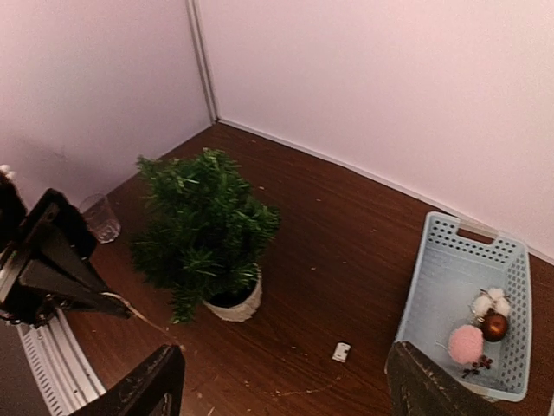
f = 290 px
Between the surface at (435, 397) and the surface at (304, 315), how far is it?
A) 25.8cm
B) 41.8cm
B)
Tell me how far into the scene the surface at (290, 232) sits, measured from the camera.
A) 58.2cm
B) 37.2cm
A)
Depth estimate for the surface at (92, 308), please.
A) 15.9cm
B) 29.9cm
A)
